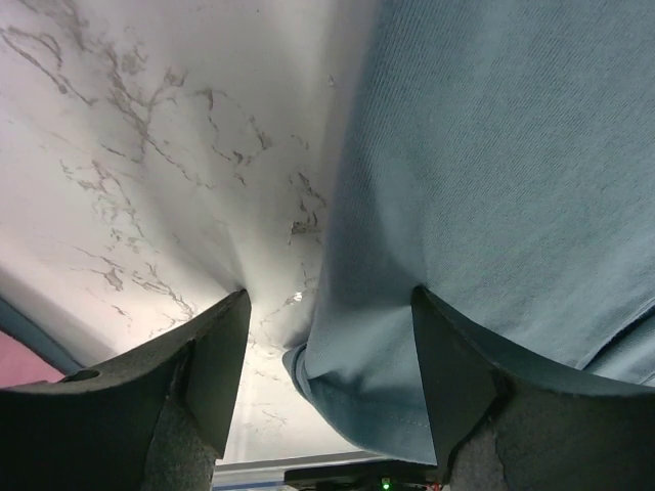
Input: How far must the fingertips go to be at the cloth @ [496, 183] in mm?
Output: The cloth @ [496, 183] lies roughly 72 mm from the fingertips.
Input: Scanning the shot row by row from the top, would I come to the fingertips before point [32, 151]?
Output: No.
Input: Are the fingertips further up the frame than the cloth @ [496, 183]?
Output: No.
